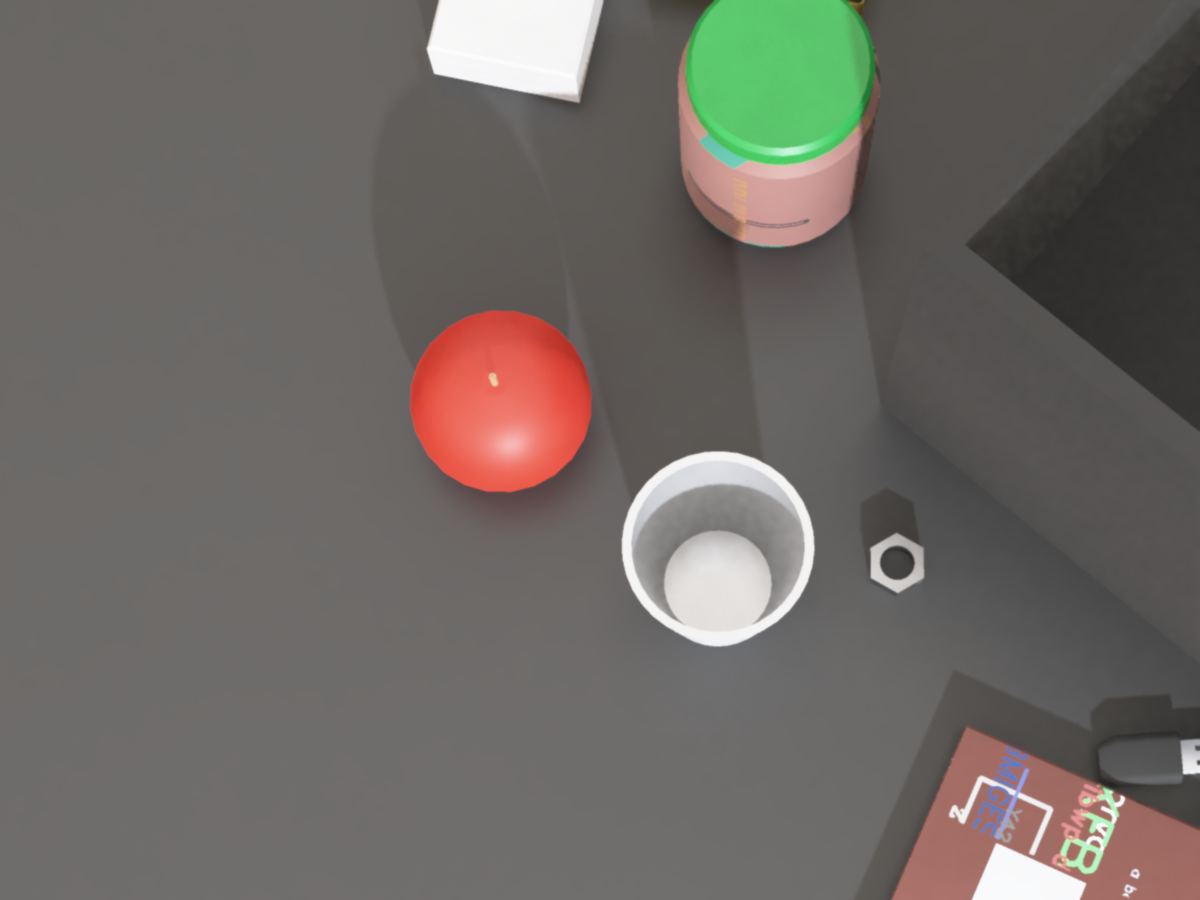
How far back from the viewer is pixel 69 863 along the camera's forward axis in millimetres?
1032

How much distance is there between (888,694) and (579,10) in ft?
0.918

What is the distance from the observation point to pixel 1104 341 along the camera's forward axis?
41.38 inches

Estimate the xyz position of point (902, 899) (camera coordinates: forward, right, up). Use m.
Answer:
(1.004, 0.108, -0.160)

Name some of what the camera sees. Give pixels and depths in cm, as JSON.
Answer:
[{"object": "cup", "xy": [718, 547], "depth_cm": 104.1}, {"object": "jar", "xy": [777, 116], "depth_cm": 95.7}]

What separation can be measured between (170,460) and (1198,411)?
38.5cm

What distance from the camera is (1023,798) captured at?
39.75 inches

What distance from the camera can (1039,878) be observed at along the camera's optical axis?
1.004m

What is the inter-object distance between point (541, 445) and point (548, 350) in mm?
34

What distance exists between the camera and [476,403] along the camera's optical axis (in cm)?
99.8

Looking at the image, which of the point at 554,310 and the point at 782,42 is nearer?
the point at 782,42

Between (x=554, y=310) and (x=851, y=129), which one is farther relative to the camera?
(x=554, y=310)

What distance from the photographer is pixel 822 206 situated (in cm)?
102.1

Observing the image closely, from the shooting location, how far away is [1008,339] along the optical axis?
2.797 ft

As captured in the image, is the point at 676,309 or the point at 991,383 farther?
the point at 676,309

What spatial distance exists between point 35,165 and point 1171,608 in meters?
0.460

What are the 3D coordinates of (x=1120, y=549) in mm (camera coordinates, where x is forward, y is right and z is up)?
(971, 180, -34)

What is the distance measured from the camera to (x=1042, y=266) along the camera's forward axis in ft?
3.470
